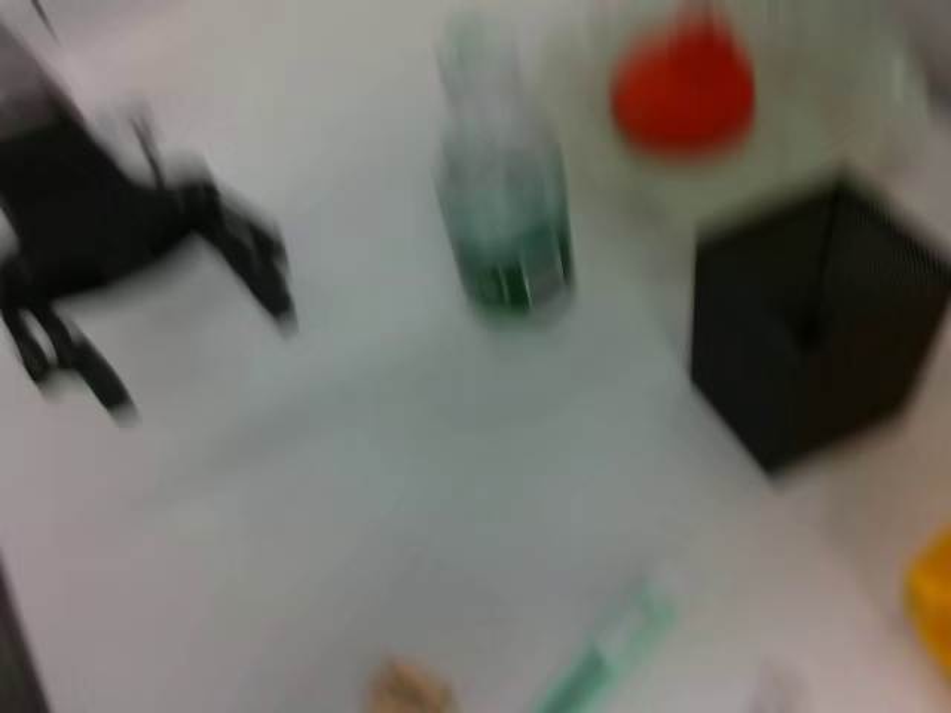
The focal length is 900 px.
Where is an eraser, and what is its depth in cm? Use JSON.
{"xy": [409, 688], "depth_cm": 38.6}
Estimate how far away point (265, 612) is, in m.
0.419
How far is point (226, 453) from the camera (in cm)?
48.4
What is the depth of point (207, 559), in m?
0.444
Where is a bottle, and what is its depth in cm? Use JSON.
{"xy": [505, 223], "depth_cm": 44.7}
